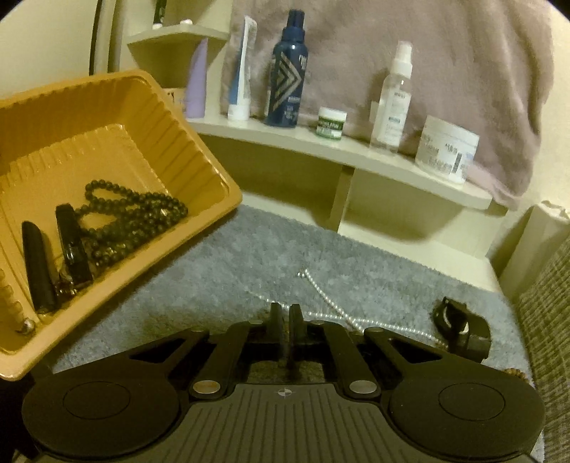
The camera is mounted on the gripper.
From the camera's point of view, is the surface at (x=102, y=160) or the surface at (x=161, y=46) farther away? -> surface at (x=161, y=46)
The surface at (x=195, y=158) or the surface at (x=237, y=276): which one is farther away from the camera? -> surface at (x=195, y=158)
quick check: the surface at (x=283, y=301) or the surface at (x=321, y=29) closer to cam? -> surface at (x=283, y=301)
